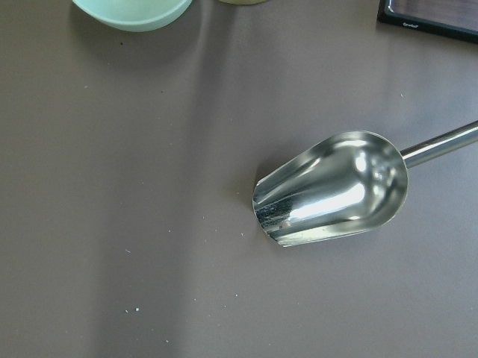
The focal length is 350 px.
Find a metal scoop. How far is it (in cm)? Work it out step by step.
Location: (337, 187)
Endpoints: (358, 131), (377, 226)
Span in pixels = √((377 − 358)² + (226 − 131)²) = 97 px
True span ≈ 9.6 cm
Depth = focal length × true span / span in pixels = 350 × 9.6 / 97 = 34.6 cm
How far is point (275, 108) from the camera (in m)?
0.365
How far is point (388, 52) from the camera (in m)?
0.371
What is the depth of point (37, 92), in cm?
35.6
